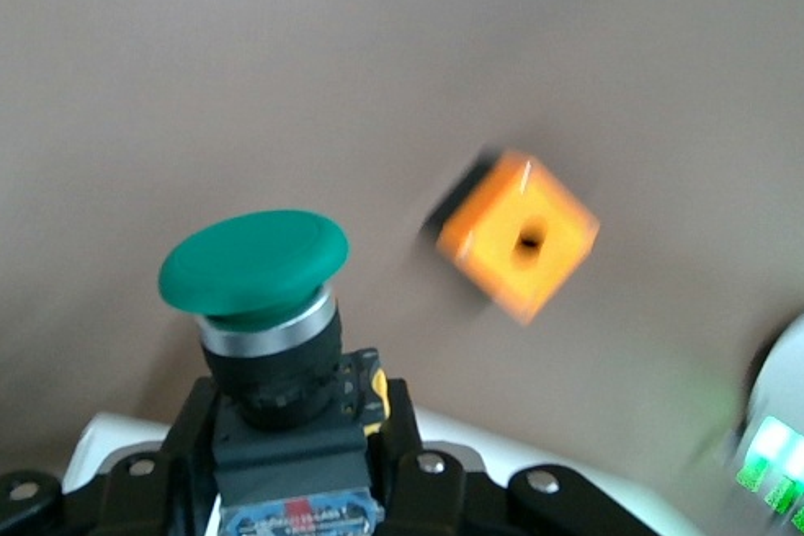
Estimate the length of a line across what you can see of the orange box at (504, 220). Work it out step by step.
Physical size ≈ 9.7 cm
Endpoints: (461, 183), (567, 275)
Apparent size = √((567 − 461)² + (275 − 183)²) = 140 px
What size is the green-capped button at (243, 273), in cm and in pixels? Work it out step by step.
Physical size ≈ 3.8 cm
Endpoints: (160, 292), (347, 251)
Apparent size = √((347 − 160)² + (292 − 251)²) = 191 px
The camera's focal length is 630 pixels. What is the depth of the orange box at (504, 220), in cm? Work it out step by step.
Distance from the camera = focal length × physical size ÷ apparent size = 630 × 9.7 ÷ 140 = 43.6 cm
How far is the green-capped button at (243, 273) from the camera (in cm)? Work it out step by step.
Distance from the camera = focal length × physical size ÷ apparent size = 630 × 3.8 ÷ 191 = 12.5 cm
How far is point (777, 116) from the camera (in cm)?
52.2
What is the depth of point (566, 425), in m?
0.540
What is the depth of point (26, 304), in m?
0.408
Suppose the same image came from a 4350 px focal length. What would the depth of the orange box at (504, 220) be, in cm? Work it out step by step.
Distance from the camera = focal length × physical size ÷ apparent size = 4350 × 9.7 ÷ 140 = 301.4 cm
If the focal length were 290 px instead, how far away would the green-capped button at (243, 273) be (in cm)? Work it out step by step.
Distance from the camera = focal length × physical size ÷ apparent size = 290 × 3.8 ÷ 191 = 5.8 cm
